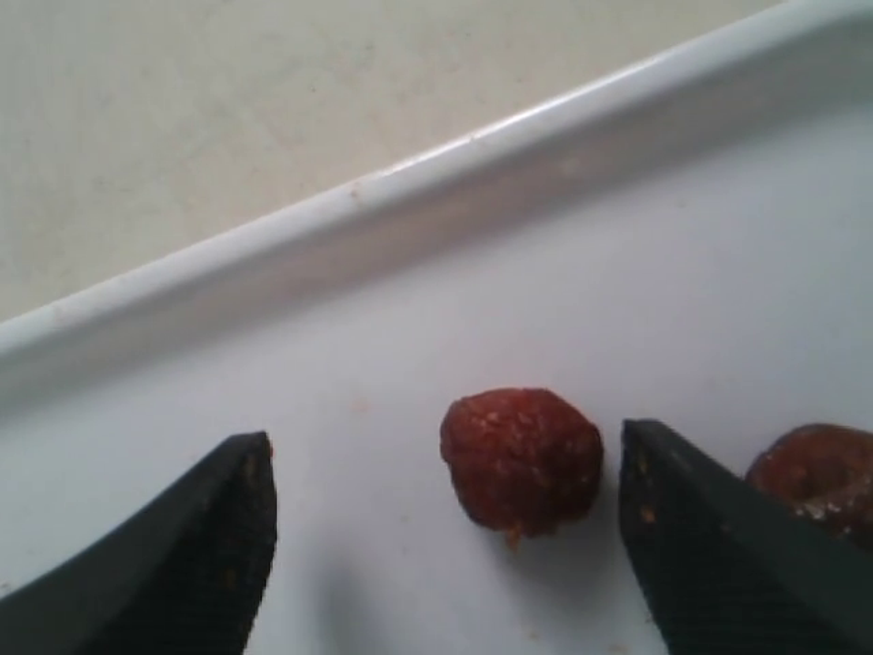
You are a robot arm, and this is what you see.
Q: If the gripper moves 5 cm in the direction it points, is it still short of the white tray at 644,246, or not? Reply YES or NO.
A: NO
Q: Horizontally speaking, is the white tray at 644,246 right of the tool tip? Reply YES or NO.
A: YES
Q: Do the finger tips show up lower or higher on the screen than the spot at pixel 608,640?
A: higher
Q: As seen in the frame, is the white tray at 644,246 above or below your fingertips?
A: above
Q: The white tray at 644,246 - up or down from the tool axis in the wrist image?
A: up
